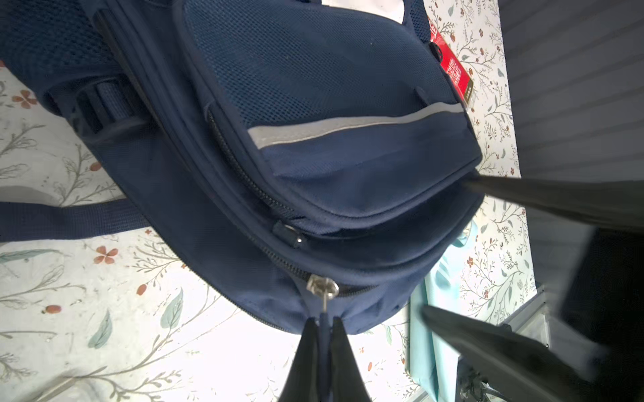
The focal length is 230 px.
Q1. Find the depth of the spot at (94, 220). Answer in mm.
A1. Close to 171 mm.

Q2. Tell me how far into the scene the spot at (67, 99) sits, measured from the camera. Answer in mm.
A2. The camera is 125 mm from the spot at (67, 99).

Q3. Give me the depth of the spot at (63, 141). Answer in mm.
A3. The depth is 167 mm.

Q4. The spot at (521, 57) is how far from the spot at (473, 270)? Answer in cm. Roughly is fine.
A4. Roughly 53 cm in a straight line.

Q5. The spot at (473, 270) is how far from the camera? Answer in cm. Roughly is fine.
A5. The camera is 42 cm from the spot at (473, 270).

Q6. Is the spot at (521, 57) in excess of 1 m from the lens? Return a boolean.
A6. false

